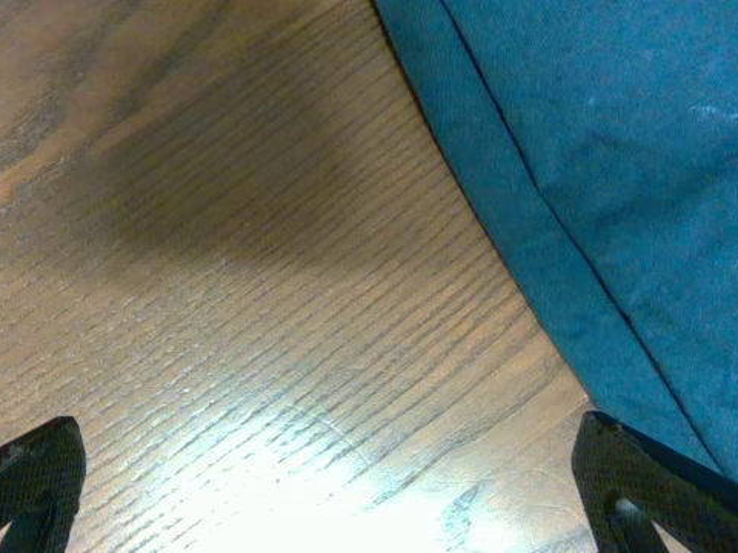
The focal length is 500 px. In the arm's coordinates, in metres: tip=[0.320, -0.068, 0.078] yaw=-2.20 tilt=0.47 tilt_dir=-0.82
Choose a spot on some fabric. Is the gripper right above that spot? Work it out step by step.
Fabric: at (624, 112)
Spot straight below the gripper: (301, 378)
Gap right in the image ≈ 0.116 m
Gap up in the image ≈ 0.098 m
Image right, in the arm's axes = (cos(yaw), sin(yaw)) = (cos(-2.20), sin(-2.20)) = (-0.589, -0.808)
Image up, in the arm's axes = (-sin(yaw), cos(yaw)) = (0.808, -0.589)
Move = gap right × image right + gap up × image up = 0.116 × (-0.589, -0.808) + 0.098 × (0.808, -0.589) = (0.011, -0.151) m
Target = tip + move = (0.320, -0.068) + (0.011, -0.151) = (0.331, -0.219) m
Length of the move = √(0.011² + (-0.151)²) = 0.151 m
Lined up (within 0.02 m)? 0.151 ≥ 0.02, so no
